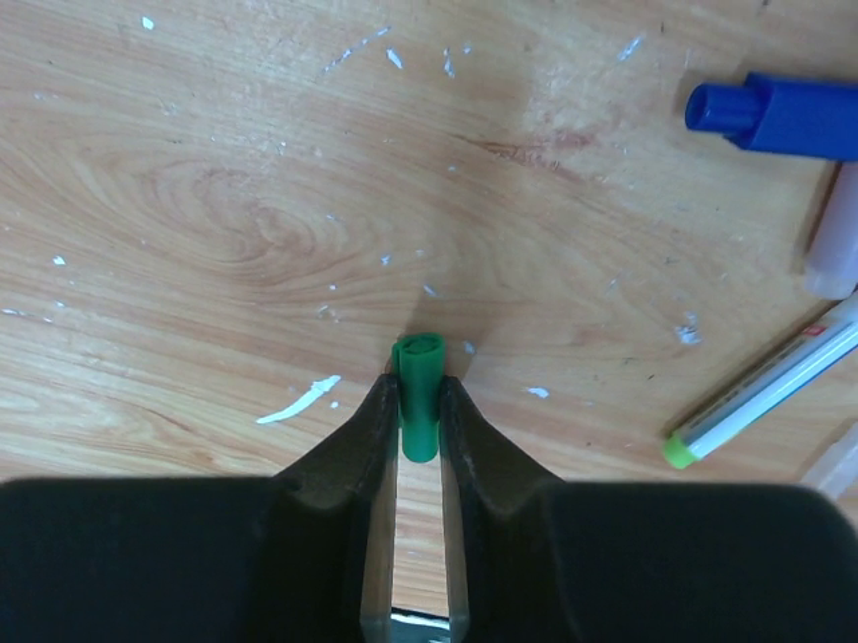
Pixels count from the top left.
The photo shows the small green pen cap seen at [422, 356], relative to the blue cap seen at [778, 113], on the left.
In image terms, the vertical direction the blue cap seen at [778, 113] must move to reach the small green pen cap seen at [422, 356] is down.
